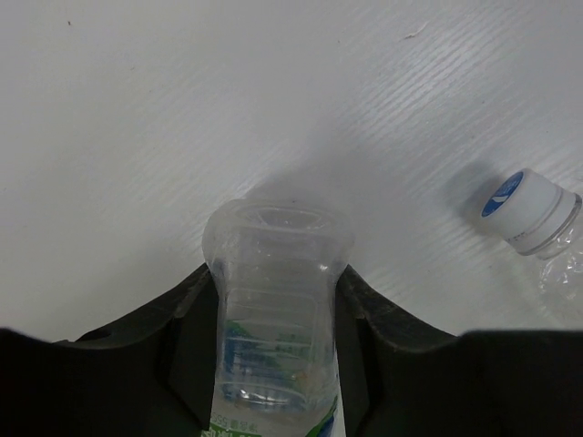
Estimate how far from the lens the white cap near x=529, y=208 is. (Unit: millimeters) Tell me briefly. The camera is separated from the white cap near x=529, y=208 by 138 millimeters.
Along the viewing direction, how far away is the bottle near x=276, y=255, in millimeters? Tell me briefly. Relative to the camera, the bottle near x=276, y=255 sits at a depth of 134 millimeters.
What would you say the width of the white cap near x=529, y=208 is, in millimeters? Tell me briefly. In reality, the white cap near x=529, y=208 is 27 millimeters wide.
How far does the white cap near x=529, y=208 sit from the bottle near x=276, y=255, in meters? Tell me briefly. distance from the bottle near x=276, y=255 to the white cap near x=529, y=208 is roughly 0.100 meters
